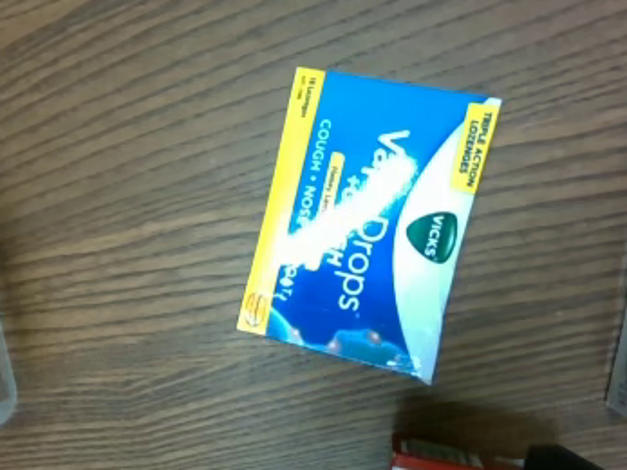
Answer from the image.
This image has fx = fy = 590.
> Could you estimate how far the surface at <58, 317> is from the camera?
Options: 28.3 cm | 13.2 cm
28.3 cm
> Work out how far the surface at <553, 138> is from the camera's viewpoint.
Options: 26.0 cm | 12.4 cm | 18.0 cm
26.0 cm
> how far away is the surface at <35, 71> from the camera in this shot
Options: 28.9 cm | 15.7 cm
28.9 cm
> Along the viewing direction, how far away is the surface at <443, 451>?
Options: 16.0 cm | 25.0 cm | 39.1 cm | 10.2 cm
25.0 cm
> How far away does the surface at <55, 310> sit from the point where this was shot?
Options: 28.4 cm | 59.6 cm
28.4 cm
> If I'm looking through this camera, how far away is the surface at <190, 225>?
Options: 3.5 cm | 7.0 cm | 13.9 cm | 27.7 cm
27.7 cm
